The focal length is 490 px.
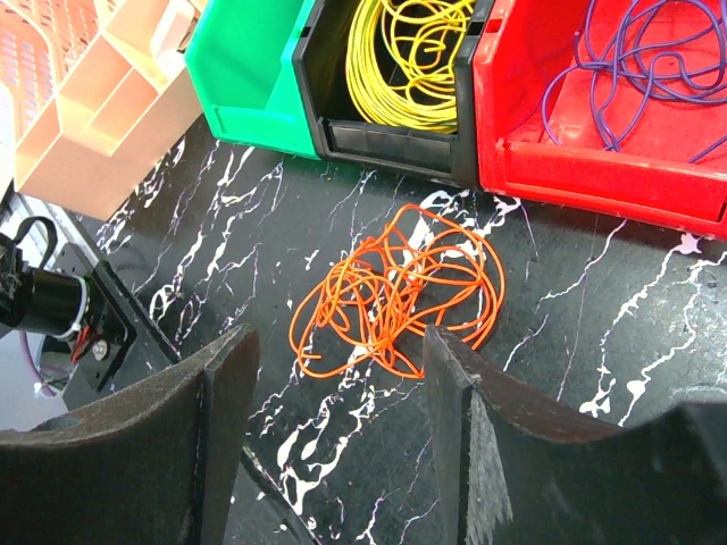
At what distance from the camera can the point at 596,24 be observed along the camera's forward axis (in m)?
0.268

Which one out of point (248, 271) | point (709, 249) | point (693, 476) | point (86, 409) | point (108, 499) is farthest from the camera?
point (248, 271)

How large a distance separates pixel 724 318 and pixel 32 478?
0.245 m

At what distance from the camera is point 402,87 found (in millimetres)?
303

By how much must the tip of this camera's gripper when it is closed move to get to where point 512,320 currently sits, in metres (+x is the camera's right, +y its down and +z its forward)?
(0.086, 0.006, 0.109)

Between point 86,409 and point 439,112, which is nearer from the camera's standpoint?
point 86,409

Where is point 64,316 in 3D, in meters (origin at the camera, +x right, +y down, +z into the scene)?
(-0.285, 0.042, 0.465)

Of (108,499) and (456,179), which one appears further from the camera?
(456,179)

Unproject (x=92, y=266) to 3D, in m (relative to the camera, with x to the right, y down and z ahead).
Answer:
(-0.290, -0.007, 0.524)

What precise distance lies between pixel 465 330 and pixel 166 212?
32.6 cm

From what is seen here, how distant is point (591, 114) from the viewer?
258 mm

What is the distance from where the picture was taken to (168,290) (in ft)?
1.426

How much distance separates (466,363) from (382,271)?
0.206 m

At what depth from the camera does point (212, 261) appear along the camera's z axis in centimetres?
41.0

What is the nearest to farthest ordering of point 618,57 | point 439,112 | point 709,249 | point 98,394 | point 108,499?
1. point 108,499
2. point 709,249
3. point 618,57
4. point 439,112
5. point 98,394

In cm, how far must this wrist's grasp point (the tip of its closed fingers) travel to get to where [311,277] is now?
19.7

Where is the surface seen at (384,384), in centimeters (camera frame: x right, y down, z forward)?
(1.2, 6.6, 29.0)

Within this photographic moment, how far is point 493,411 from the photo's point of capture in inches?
3.07

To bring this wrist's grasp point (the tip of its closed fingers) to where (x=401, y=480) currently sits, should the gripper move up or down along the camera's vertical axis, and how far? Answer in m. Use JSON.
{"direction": "down", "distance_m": 0.095}

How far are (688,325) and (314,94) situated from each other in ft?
0.764

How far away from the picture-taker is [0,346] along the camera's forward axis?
60.4 centimetres

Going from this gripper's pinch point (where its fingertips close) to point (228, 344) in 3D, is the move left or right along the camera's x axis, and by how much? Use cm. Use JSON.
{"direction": "left", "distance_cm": 2.5}

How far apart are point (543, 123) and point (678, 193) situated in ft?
0.279

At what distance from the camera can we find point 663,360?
0.215 metres

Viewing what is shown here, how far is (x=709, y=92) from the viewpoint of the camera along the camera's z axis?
0.229m

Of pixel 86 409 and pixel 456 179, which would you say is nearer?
pixel 86 409

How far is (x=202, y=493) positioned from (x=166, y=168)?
1.477 feet
